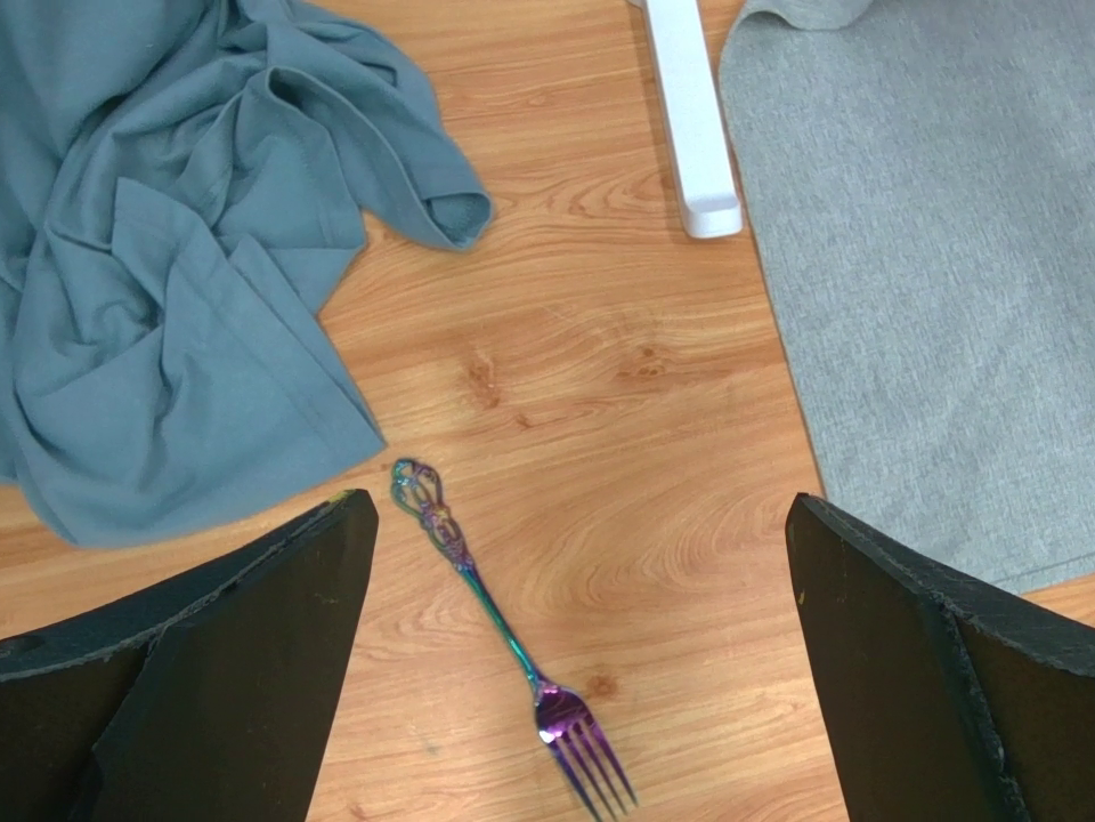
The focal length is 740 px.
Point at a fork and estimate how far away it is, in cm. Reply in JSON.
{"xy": [570, 734], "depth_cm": 36.7}
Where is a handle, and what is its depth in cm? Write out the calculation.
Pixel: (414, 475)
Endpoints: (398, 460), (547, 683)
Apparent size = sqrt((547 - 398)**2 + (683 - 460)**2) = 268 px
Real size ~ 13.8 cm
Distance = focal length * real size / apparent size = 740 * 13.8 / 268 = 38.1 cm
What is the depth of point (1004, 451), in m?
0.413
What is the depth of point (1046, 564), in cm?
40.2
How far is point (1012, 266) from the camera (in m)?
0.435
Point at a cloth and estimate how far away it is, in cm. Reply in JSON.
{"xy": [1022, 161], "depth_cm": 44.8}
